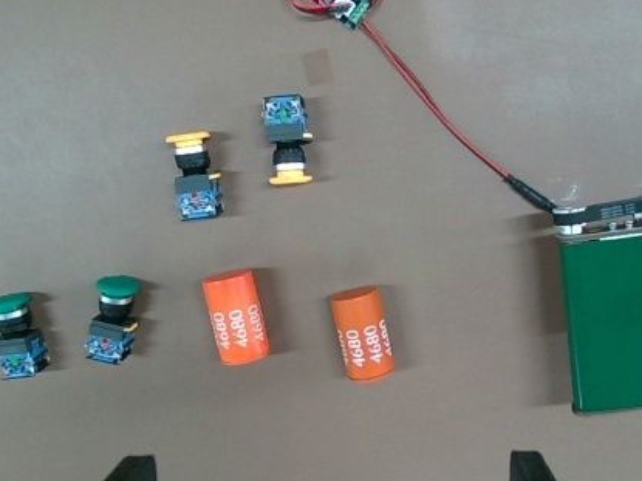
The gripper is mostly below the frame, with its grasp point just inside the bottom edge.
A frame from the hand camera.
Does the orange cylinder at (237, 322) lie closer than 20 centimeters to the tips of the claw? nope
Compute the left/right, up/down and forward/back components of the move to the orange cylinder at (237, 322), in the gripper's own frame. left 11.3 centimeters, down 4.4 centimeters and forward 37.1 centimeters
